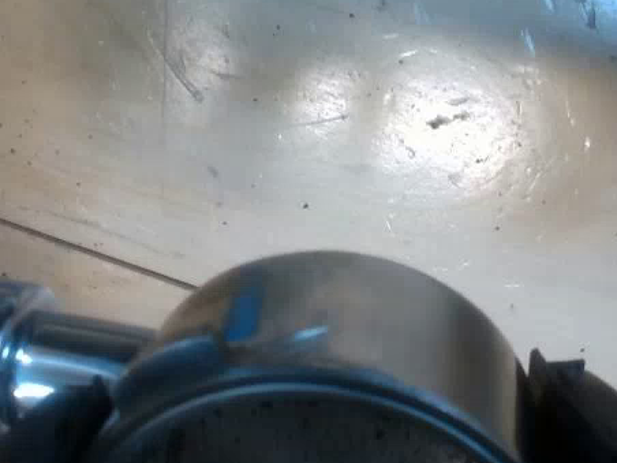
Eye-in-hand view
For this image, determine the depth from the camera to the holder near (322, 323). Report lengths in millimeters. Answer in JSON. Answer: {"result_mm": 97}
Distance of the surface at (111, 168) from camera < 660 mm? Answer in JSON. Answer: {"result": true}
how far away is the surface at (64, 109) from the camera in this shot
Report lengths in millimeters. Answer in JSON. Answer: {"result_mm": 308}
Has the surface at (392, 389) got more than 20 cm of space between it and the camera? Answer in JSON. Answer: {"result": false}
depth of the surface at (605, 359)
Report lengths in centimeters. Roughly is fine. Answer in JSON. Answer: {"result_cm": 25}
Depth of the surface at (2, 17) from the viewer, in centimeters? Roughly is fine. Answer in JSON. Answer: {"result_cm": 31}
